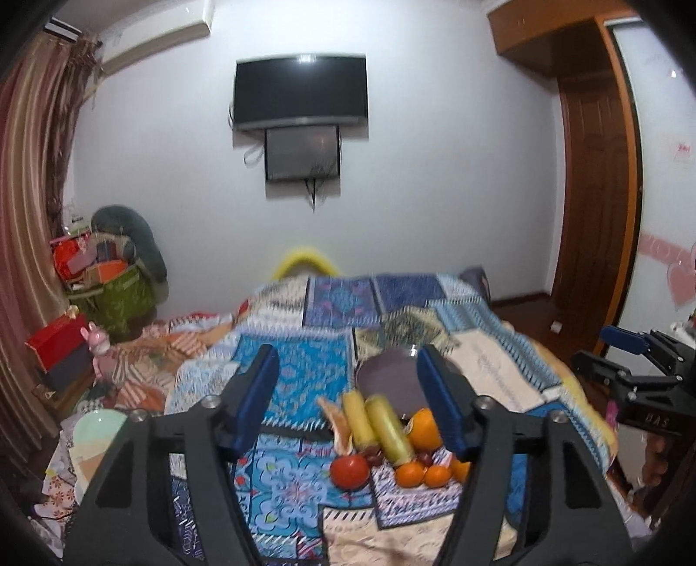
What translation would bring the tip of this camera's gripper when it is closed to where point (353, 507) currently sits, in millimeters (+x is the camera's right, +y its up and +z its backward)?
(6, -228, -98)

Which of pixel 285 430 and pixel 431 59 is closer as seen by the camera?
pixel 285 430

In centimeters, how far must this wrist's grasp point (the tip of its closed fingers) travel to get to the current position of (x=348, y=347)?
44.1

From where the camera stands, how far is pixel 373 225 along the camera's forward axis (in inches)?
60.08

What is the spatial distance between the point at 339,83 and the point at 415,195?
2.600 feet

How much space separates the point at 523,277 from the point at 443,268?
84.1cm

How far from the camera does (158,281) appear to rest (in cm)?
131.6

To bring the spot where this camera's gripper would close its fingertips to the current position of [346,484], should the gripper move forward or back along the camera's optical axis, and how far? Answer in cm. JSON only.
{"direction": "forward", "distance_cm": 11.8}

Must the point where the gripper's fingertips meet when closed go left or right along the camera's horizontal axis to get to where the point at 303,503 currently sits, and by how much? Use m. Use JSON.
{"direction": "left", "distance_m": 0.053}

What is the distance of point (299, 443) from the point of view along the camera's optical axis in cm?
32.4

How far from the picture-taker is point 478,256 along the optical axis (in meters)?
1.722

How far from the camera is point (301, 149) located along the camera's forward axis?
1241mm

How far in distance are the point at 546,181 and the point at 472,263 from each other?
39.70 inches

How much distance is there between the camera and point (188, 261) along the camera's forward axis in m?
1.389

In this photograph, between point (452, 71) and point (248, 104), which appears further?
point (452, 71)

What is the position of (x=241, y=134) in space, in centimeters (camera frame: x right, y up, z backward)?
(-58.9, 80.3, -122.2)

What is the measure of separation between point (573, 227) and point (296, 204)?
6.939 feet

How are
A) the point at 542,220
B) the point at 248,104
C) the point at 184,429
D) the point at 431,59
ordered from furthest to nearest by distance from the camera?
the point at 542,220 > the point at 431,59 > the point at 248,104 > the point at 184,429

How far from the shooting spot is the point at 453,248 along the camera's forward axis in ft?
5.457

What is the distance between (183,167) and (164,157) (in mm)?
161

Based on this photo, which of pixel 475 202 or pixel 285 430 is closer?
pixel 285 430

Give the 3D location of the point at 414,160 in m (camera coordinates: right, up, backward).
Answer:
(0.385, 0.705, -1.428)

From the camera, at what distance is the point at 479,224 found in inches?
64.43

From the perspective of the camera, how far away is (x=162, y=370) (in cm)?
64.3

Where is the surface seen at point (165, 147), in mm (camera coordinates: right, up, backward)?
(-1066, 779, -1144)

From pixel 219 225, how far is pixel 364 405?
1.350 metres

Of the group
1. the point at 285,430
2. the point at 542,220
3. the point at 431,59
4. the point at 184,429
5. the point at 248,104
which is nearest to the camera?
the point at 184,429
